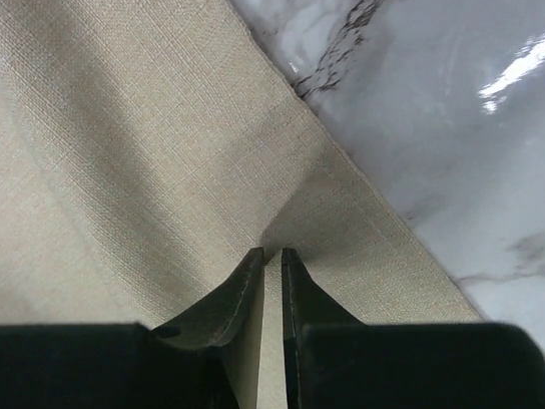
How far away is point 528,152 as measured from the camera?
110 mm

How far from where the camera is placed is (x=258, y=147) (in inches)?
5.18

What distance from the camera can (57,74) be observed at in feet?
0.447

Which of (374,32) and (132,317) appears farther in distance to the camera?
(132,317)

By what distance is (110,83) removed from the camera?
0.443 feet

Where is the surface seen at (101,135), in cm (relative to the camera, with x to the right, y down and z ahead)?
(-6.2, -2.5, 14.4)

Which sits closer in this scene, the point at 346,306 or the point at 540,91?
the point at 540,91

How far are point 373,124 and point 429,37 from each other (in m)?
0.028

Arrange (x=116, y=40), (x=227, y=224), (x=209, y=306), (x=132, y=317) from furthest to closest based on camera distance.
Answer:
1. (x=132, y=317)
2. (x=227, y=224)
3. (x=116, y=40)
4. (x=209, y=306)

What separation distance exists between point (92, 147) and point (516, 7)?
14.0cm

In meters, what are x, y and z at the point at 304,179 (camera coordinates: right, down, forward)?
(0.011, -0.008, 0.133)

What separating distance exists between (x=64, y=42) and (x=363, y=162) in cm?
10.6

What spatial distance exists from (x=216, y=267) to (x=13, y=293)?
125mm

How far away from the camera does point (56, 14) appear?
0.418 ft

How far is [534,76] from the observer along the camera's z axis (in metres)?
0.101

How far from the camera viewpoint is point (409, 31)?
104 mm

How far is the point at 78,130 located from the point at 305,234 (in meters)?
0.090

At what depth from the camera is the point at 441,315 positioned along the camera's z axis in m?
0.145

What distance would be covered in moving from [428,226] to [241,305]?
0.072 metres

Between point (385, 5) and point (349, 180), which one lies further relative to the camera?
point (349, 180)

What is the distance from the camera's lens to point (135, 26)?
0.123 m

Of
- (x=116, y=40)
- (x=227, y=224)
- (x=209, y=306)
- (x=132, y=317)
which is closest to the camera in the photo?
(x=209, y=306)

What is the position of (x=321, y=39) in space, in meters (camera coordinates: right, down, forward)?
(0.014, -0.047, 0.111)
